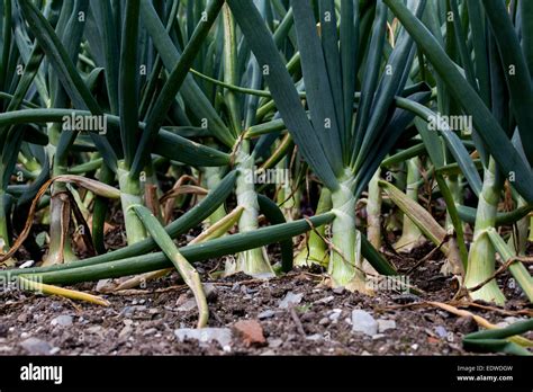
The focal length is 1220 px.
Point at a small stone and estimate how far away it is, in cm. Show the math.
Position in the image: (205, 335)
Endpoints: (174, 333), (231, 337)
Apparent size = √((231 − 174)² + (337 − 333)²) = 57 px
Actual size ≈ 4.7 cm
Distance from the camera = focal length × actual size / apparent size = 1220 × 4.7 / 57 = 100.6 cm
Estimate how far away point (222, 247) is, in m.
1.107
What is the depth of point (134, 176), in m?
1.244
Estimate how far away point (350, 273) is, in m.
1.165
